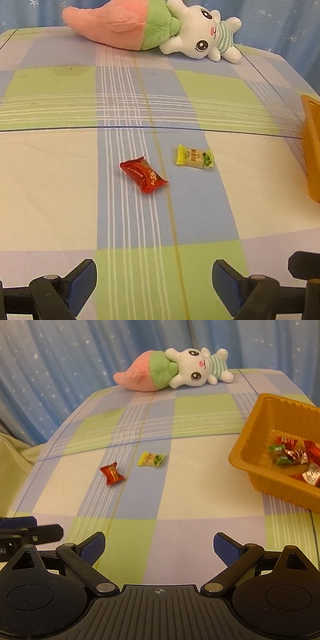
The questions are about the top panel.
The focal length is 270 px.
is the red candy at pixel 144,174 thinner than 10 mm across Nope
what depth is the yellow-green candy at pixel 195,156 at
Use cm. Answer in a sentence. From where the picture was taken, the yellow-green candy at pixel 195,156 is about 33.0 cm away.
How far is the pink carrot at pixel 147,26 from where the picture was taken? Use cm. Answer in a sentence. The z-distance from the camera to the pink carrot at pixel 147,26 is 43.5 cm.
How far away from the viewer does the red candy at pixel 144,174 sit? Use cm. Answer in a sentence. The estimated depth of the red candy at pixel 144,174 from the camera is 29.1 cm.
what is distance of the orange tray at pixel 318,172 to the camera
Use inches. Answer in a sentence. The distance from the camera to the orange tray at pixel 318,172 is 11.3 in.
